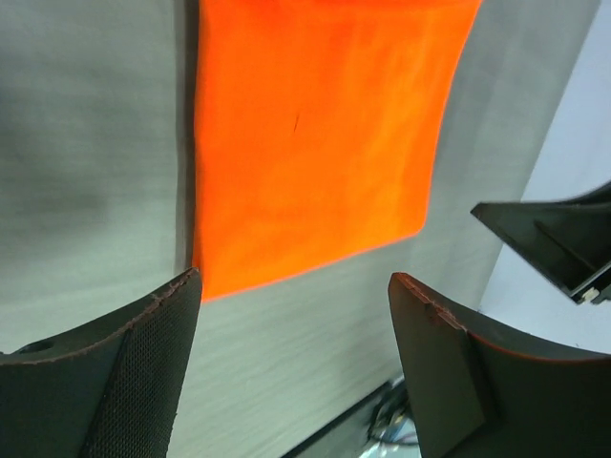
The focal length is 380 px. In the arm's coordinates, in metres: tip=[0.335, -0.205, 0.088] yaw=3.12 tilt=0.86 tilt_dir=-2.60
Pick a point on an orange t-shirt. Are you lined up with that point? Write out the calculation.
Orange t-shirt: pixel (315, 134)
Going straight down, the gripper lands at: (205, 225)
Offset right in the image ≈ 0.076 m
Offset up in the image ≈ 0.036 m
Image right, in the arm's axes = (cos(yaw), sin(yaw)) = (cos(3.12), sin(3.12)) = (-1.000, 0.022)
Image up, in the arm's axes = (-sin(yaw), cos(yaw)) = (-0.022, -1.000)
Move = offset right · image right + offset up · image up = 0.076 · (-1.000, 0.022) + 0.036 · (-0.022, -1.000) = (-0.077, -0.034) m
Target = tip + move = (0.335, -0.205) + (-0.077, -0.034) = (0.258, -0.239) m
Length of the move = √((-0.077)² + (-0.034)²) = 0.084 m
Lined up (within 0.02 m)? 0.084 ≥ 0.02, so no
